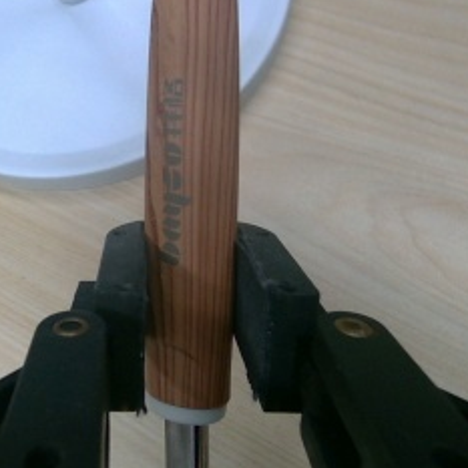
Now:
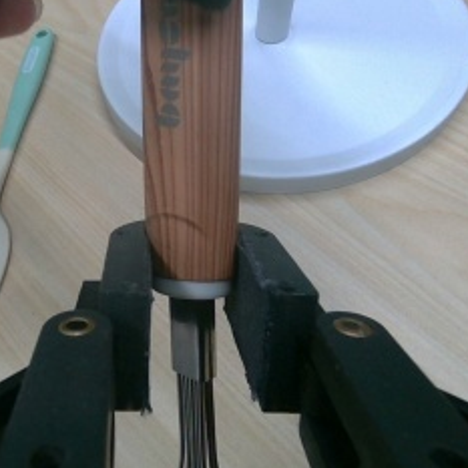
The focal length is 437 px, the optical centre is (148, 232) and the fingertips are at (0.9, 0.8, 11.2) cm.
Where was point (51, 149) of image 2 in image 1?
out of view
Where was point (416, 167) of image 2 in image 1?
[256, 110]
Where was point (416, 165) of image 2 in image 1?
[256, 108]
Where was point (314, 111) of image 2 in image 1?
[138, 77]
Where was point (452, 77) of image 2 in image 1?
out of view
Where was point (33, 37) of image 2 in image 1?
out of view
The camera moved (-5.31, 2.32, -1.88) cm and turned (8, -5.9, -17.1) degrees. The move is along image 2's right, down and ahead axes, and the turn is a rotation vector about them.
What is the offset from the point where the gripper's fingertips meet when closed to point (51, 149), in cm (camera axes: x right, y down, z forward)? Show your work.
Same point in image 1: out of view, so can't triangulate
Depth by eye ~ 25.1 cm
Right of the camera = (x - centre x) * depth / focal length = (51 - 148) * 25.1 / 437 = -5.6 cm
Down from the camera = (y - centre y) * depth / focal length = (149 - 232) * 25.1 / 437 = -4.8 cm
From the fingertips = (right, down, depth) - fingertips = (-5.6, -4.8, 25.1) - (0.9, 0.8, 11.2) = (-6.5, -5.6, 13.9) cm
Is that point where the fingertips would close? no
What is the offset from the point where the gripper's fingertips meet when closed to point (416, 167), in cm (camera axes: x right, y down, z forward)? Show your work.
Same point in image 1: (256, 110)
Lens distortion: small
Without the rotation = (256, 110) rotated by (-8, 5.9, 17.1) degrees = (324, 214)
Parallax in x = 324 - 416 = -92 px
Pixels from centre = 324 - 148 = 176 px
Depth = (focal length * move right - pixels from centre * move ahead) / parallax = (437 * (-5.31) - 176 * (-1.88)) / (-92) = (-2320.47 - (-330.88)) / (-92) = -1989.59 / (-92) = 21.6 cm
Right of the camera ~ 13.4 cm
Down from the camera ~ -3.2 cm
From the fingertips = (right, down, depth) - fingertips = (13.4, -3.2, 21.6) - (0.9, 0.8, 11.2) = (12.5, -4.0, 10.4) cm
Is that point where the fingertips would close? no
